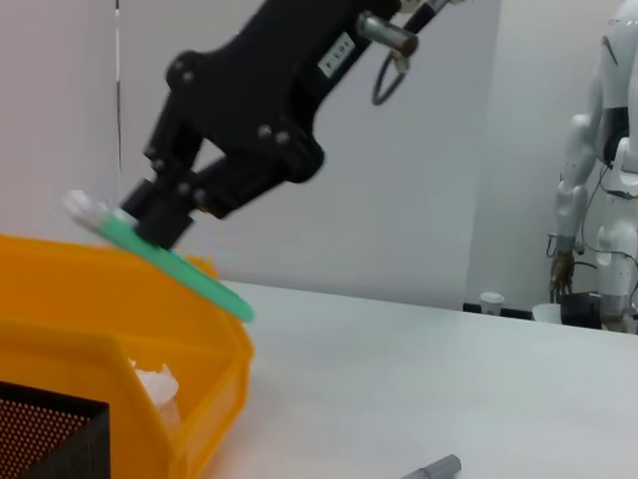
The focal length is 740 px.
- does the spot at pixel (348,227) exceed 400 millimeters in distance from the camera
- Yes
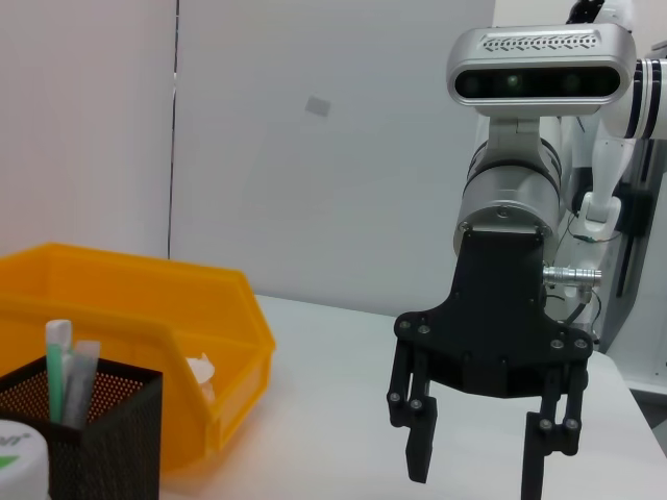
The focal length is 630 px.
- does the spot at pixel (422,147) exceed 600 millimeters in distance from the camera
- Yes
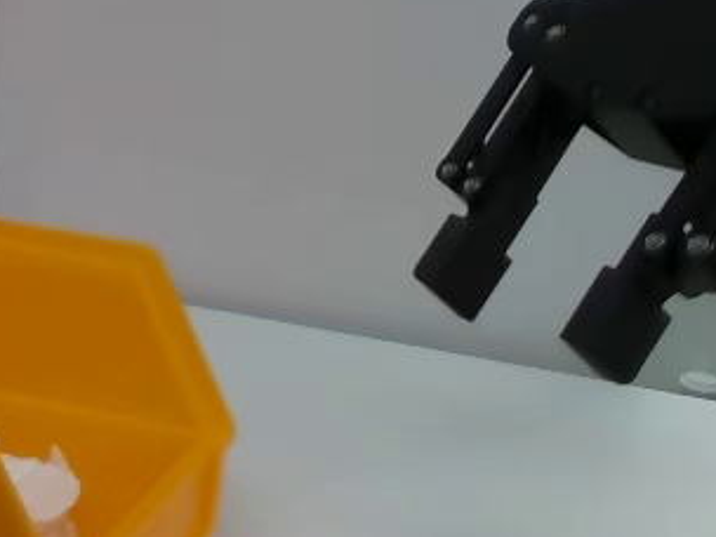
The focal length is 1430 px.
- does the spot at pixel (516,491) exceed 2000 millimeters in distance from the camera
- No
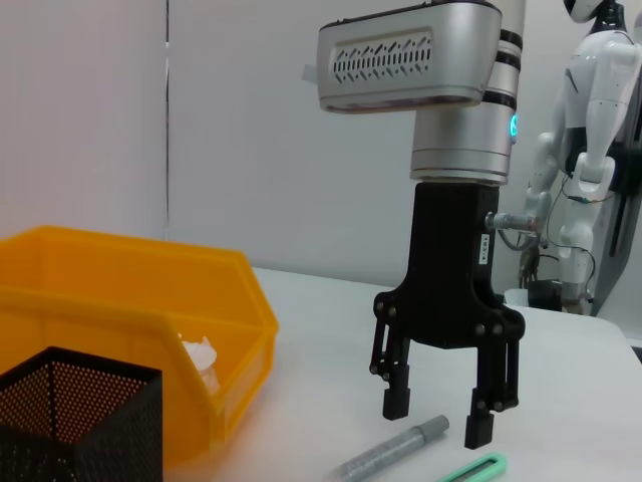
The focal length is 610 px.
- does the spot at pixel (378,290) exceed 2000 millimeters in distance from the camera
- No
